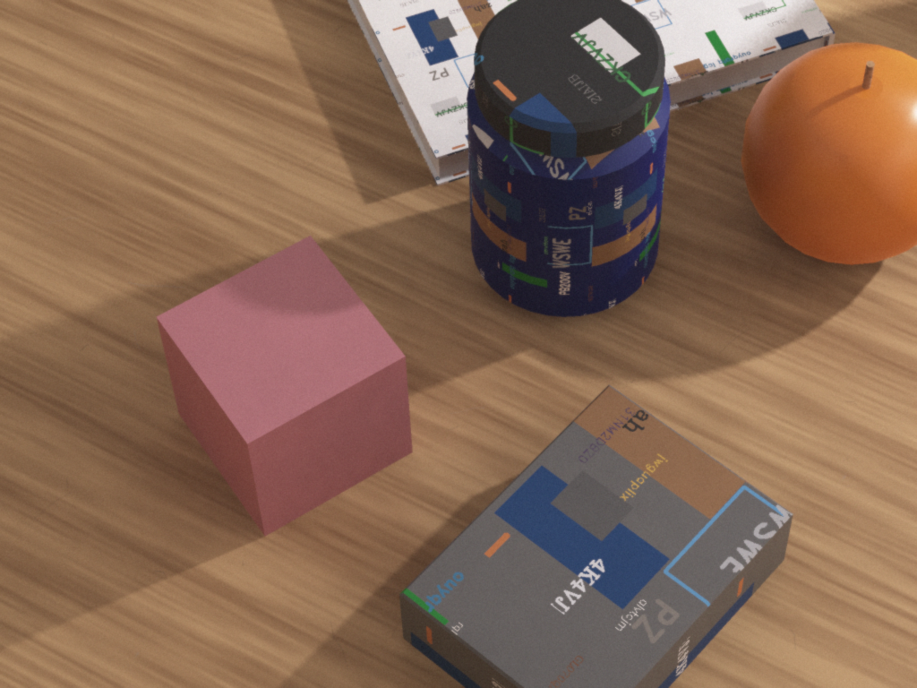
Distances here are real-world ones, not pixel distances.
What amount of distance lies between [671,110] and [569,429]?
15.1cm

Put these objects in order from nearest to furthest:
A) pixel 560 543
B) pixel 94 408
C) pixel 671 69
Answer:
pixel 560 543
pixel 94 408
pixel 671 69

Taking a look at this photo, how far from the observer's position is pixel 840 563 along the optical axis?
2.185 feet

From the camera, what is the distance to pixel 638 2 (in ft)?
2.534

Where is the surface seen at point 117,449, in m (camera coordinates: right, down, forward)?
(-0.104, 0.032, 0.694)

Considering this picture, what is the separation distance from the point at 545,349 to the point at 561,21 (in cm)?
10.8

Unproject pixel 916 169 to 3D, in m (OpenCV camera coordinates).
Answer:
(0.137, -0.052, 0.680)

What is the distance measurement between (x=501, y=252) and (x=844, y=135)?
10.9 centimetres

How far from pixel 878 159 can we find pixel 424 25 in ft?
0.566

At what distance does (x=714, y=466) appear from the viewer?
2.140 feet

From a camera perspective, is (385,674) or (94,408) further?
(94,408)

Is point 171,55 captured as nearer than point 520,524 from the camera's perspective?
No

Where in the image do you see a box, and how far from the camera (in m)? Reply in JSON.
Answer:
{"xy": [597, 562], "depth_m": 0.636}

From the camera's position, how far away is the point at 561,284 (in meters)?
0.696

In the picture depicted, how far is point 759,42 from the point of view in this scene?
761mm

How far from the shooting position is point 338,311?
65.7 cm

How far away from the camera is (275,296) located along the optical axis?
26.00 inches

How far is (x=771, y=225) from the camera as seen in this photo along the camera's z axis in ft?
2.326
